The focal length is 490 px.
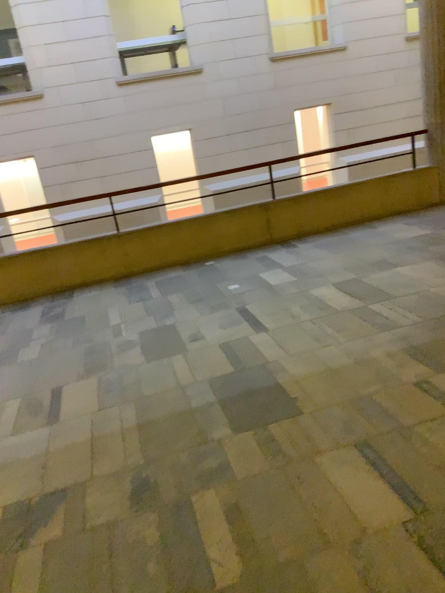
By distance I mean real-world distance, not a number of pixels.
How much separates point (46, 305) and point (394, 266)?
10.9 feet

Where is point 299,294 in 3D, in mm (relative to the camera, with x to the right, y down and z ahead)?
(624, 34, 3975)

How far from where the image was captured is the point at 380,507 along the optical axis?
5.80 ft

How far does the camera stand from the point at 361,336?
308 cm

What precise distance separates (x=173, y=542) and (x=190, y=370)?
135 centimetres

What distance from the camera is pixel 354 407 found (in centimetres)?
237

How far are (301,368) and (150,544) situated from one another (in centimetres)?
135

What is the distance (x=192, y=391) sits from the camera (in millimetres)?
2803

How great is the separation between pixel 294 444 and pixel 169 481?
1.86ft

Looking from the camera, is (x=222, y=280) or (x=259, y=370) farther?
(x=222, y=280)

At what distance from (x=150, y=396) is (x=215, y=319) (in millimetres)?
1072

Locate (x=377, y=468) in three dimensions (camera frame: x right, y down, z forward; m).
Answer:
(0.62, 0.70, 1.96)

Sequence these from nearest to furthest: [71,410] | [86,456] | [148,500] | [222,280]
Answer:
[148,500]
[86,456]
[71,410]
[222,280]

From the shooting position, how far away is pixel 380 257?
4574 mm

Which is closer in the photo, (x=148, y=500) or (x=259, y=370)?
(x=148, y=500)

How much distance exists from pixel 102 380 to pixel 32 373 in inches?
24.3

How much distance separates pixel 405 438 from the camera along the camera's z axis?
6.86ft

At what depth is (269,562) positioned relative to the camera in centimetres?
162

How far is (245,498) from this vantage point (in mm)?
1933

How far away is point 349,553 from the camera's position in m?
1.61

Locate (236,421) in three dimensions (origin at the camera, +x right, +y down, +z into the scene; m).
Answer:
(0.07, 0.65, 2.44)

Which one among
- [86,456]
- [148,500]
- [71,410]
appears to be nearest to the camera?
[148,500]

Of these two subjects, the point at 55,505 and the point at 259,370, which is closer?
the point at 55,505
